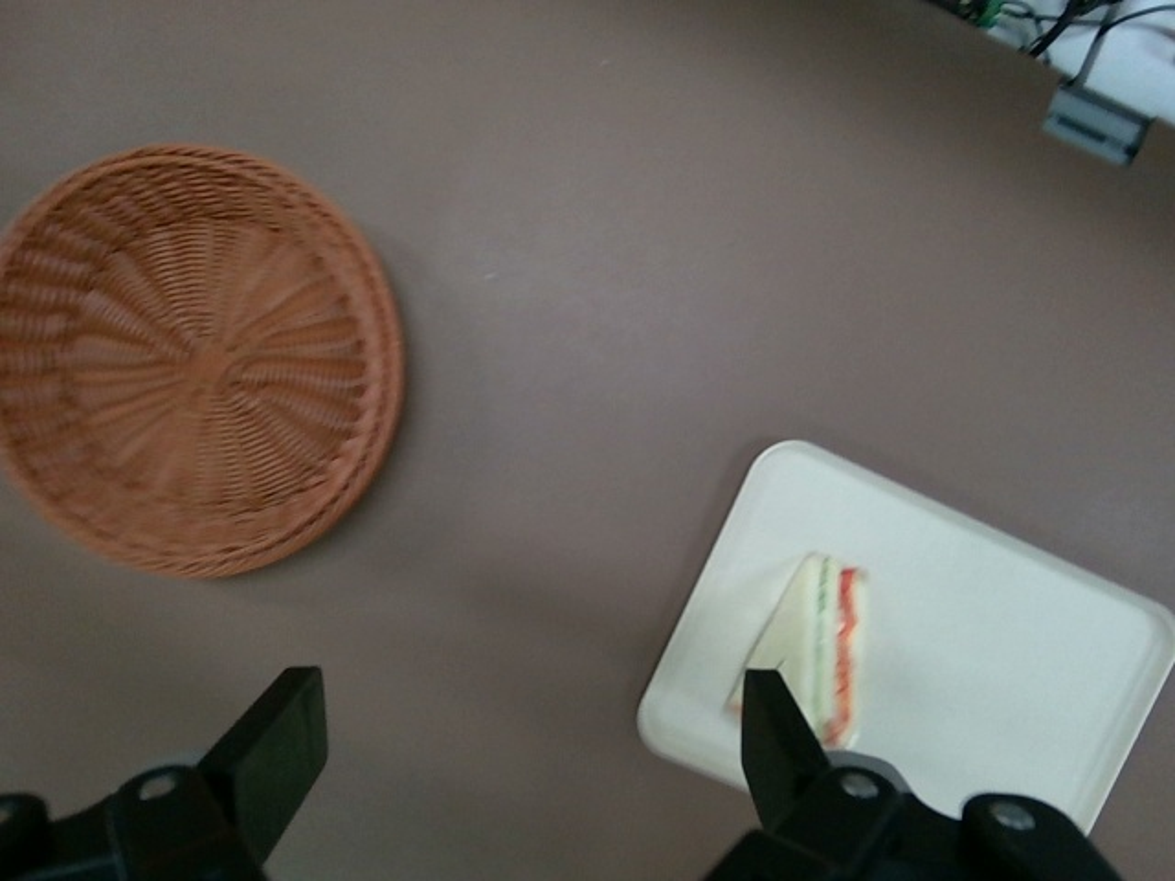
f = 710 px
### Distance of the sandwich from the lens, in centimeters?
The z-distance from the camera to the sandwich is 50.0 cm.

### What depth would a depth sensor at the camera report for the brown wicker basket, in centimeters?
The camera's distance to the brown wicker basket comes out to 52.2 cm.

